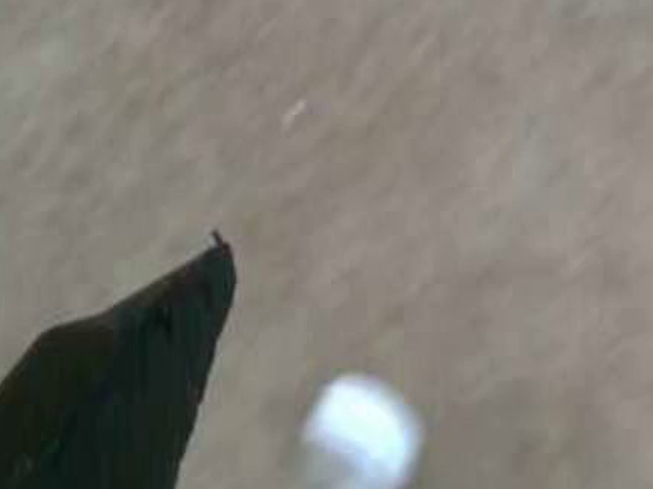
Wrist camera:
d(the surface at (375, 334), the surface at (422, 207)): 4.5 cm
depth of the surface at (375, 334): 26.8 cm
the surface at (573, 438) distance from lens: 24.6 cm
the surface at (513, 228) distance from viewpoint: 28.2 cm
camera-to-surface at (99, 411) distance: 9.0 cm
